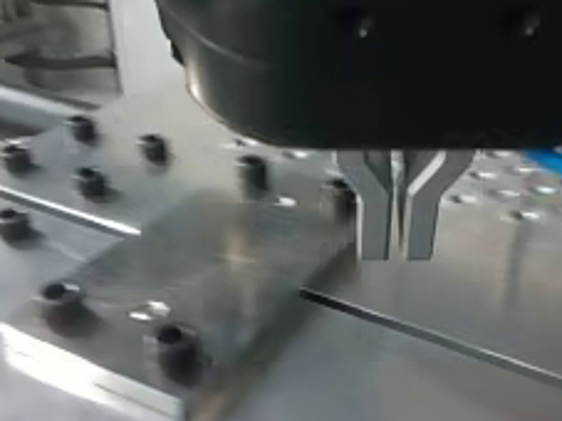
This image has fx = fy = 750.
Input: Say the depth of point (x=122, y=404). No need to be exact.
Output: It's roughly 15 centimeters from the lens.
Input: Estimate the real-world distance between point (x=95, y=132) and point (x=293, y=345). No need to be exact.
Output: Just about 14 centimeters.
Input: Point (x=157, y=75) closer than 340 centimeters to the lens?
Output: Yes.
